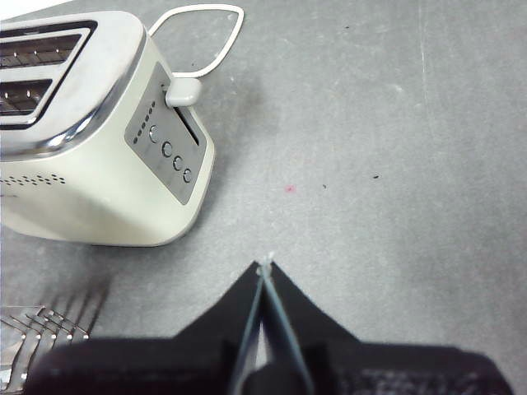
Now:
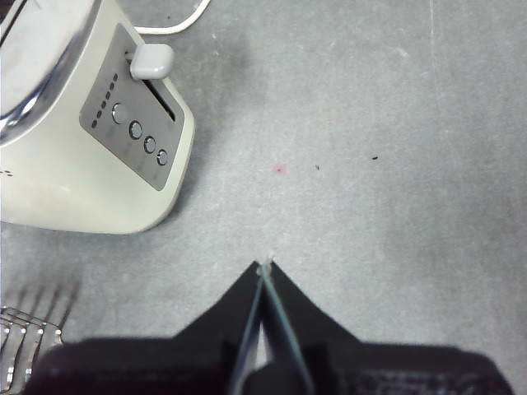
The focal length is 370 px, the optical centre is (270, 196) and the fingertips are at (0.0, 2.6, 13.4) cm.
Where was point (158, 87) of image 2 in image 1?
[186, 115]
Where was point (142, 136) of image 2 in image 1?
[172, 155]
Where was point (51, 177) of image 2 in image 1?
[96, 185]
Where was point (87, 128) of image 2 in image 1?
[130, 144]
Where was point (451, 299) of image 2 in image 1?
[450, 299]
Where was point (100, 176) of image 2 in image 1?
[136, 187]
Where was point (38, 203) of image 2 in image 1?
[80, 214]
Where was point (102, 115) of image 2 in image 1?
[142, 134]
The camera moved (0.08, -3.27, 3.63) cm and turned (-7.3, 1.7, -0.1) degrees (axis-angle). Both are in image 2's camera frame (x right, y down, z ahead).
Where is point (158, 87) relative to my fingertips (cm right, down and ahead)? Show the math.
Same point in image 1: (186, 115)
Lens distortion: small
Corrected for the turn = (186, 115) rotated by (7.3, -1.7, 0.1) degrees = (171, 63)
Parallax in y = 63 - 87 = -24 px
Pixels from centre = 63 - 196 = -133 px
Depth = (focal length * move down - pixels from centre * move ahead) / parallax = (370 * (-3.27) - (-133) * 3.63) / (-24) = (-1209.9 - (-482.79)) / (-24) = -727.11 / (-24) = 30.3 cm
Right of the camera = (x - centre x) * depth / focal length = (158 - 270) * 30.3 / 370 = -9.2 cm
Down from the camera = (y - centre y) * depth / focal length = (87 - 196) * 30.3 / 370 = -8.9 cm
Offset = (right, down, depth) - fingertips = (-9.2, -8.9, 30.3) - (0.0, 2.6, 13.4) = (-9.2, -11.5, 16.9) cm
Would the fingertips close on that exact spot? no
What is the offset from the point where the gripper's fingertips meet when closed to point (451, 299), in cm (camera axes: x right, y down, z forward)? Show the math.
Same point in image 1: (450, 299)
Lens distortion: small
Corrected for the turn = (450, 299) rotated by (7.3, -1.7, 0.1) degrees = (432, 249)
Parallax in y = 249 - 299 = -50 px
Pixels from centre = 249 - 196 = 53 px
Depth = (focal length * move down - pixels from centre * move ahead) / parallax = (370 * (-3.27) - 53 * 3.63) / (-50) = (-1209.9 - 192.39) / (-50) = -1402.29 / (-50) = 28.0 cm
Right of the camera = (x - centre x) * depth / focal length = (451 - 270) * 28.0 / 370 = 13.7 cm
Down from the camera = (y - centre y) * depth / focal length = (299 - 196) * 28.0 / 370 = 7.8 cm
Offset = (right, down, depth) - fingertips = (13.7, 7.8, 28.0) - (0.0, 2.6, 13.4) = (13.7, 5.2, 14.6) cm
Would the fingertips close on that exact spot? no
